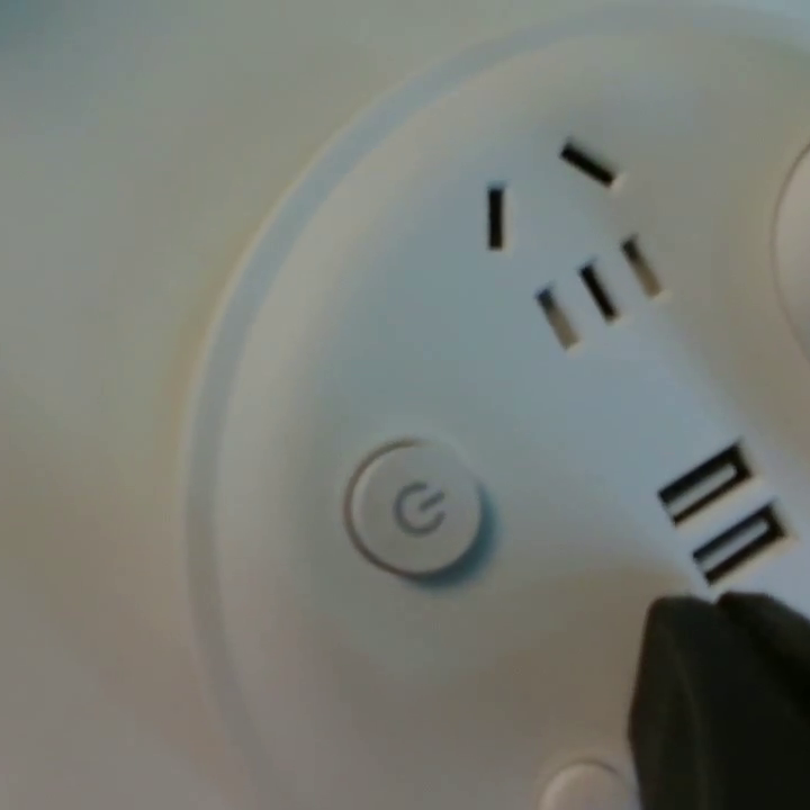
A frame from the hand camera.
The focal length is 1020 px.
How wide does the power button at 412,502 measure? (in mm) approx. 15 millimeters
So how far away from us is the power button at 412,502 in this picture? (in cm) approx. 11.3 centimeters
